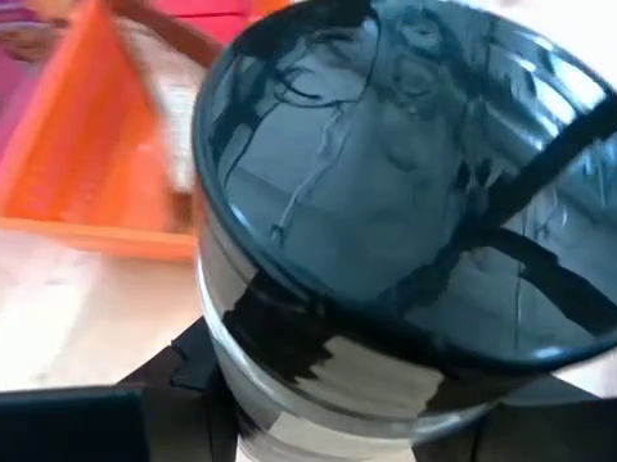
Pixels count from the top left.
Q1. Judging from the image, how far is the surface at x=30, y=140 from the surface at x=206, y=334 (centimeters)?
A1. 17.0 cm

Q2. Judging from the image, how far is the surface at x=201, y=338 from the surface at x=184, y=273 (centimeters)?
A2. 14.6 cm

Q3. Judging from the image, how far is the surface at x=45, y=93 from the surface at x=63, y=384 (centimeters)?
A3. 14.5 cm

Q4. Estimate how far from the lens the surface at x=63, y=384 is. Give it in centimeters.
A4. 19.1 cm

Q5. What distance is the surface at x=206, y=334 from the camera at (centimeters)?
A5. 7.8 cm

